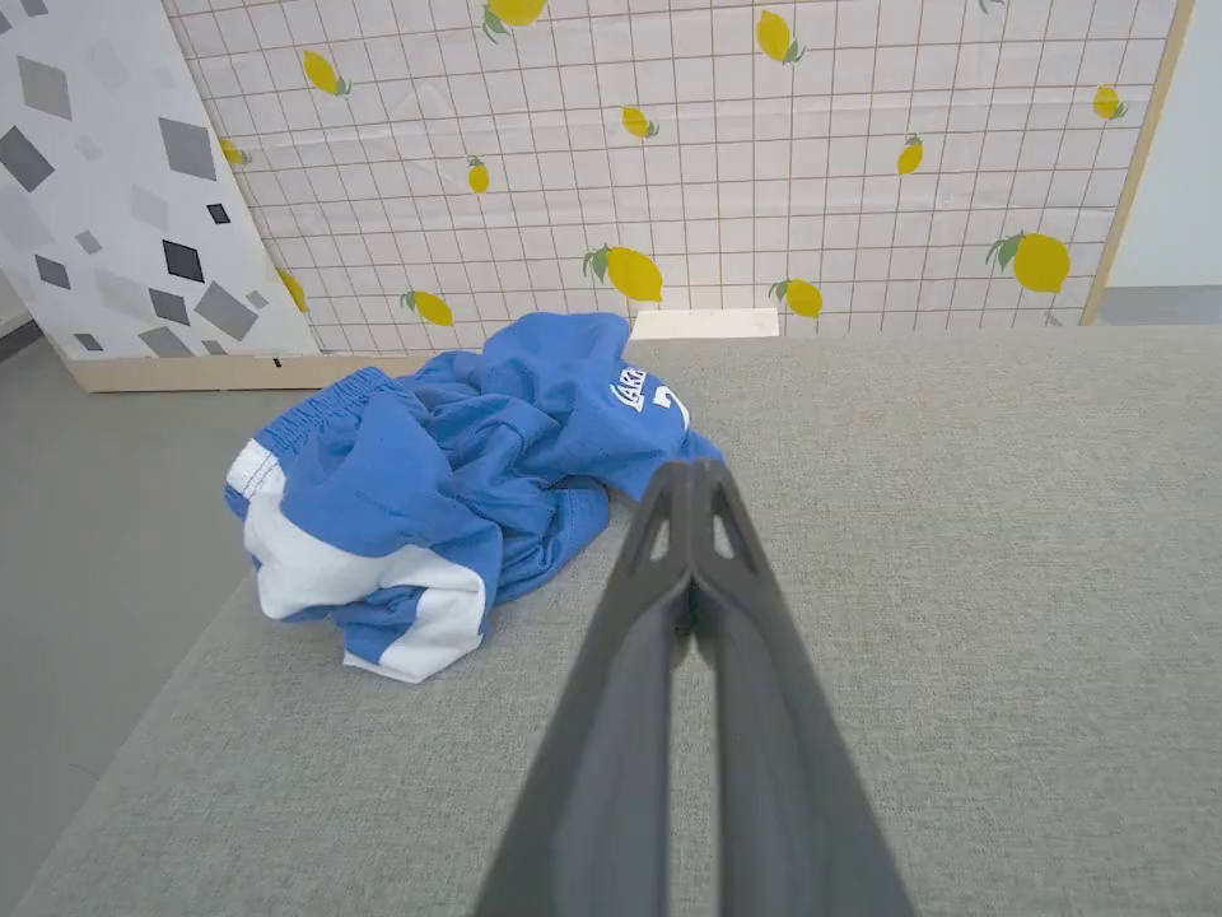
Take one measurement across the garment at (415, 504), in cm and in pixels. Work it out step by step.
Physical size ≈ 19.3 cm
Endpoints: (264, 612), (620, 359)
Size in the image = √((620 - 264)² + (612 - 359)²) = 437 px
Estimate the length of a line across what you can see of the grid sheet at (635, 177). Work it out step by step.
Physical size ≈ 122.2 cm
Endpoints: (238, 177), (1124, 177)
Size in the image = 1124 - 238 = 886 px
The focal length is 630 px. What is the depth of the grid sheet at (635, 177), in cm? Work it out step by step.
Depth = focal length × physical size / size in the image = 630 × 122.2 / 886 = 86.9 cm
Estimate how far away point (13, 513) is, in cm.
95.7
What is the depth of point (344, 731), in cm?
24.5
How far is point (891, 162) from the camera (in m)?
0.81
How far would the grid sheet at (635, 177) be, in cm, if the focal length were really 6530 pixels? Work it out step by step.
Depth = focal length × physical size / size in the image = 6530 × 122.2 / 886 = 900.6 cm
